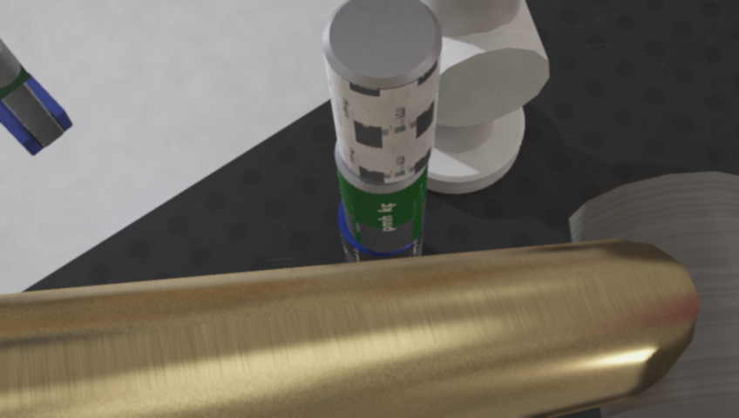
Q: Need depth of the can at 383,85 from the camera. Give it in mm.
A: I'd estimate 382 millimeters.
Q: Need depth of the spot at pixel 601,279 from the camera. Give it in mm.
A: I'd estimate 294 millimeters.
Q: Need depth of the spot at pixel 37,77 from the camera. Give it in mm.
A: I'd estimate 1741 millimeters.
